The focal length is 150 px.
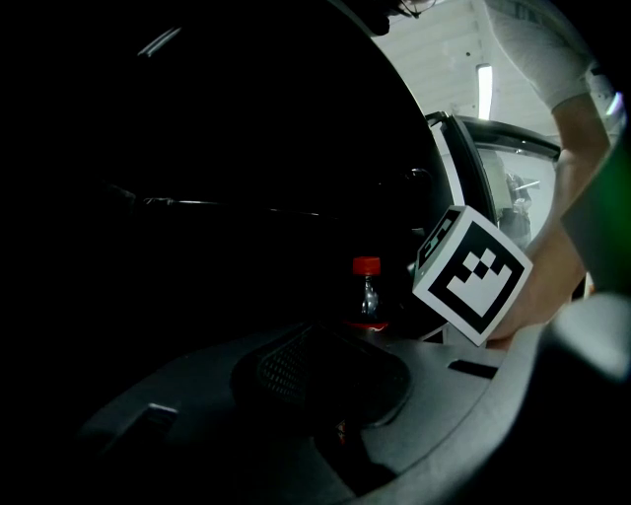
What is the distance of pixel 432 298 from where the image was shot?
0.278 ft

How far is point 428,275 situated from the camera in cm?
8.7

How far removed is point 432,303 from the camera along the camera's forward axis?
0.278 ft
